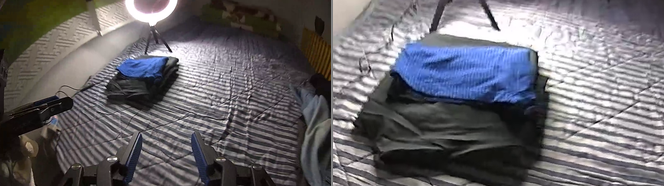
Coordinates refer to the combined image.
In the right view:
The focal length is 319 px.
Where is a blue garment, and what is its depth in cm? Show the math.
Position in the image: (463, 75)
Edges: (391, 68), (536, 77)
Size in pixels = √((536 − 391)² + (77 − 68)²) = 145 px
Physical size ≈ 21.4 cm
Depth = focal length × physical size / size in pixels = 319 × 21.4 / 145 = 47.1 cm
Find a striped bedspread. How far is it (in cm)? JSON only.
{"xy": [572, 142], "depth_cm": 46.8}
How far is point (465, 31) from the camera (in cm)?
66.1
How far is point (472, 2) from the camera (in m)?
0.778
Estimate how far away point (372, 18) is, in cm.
65.1
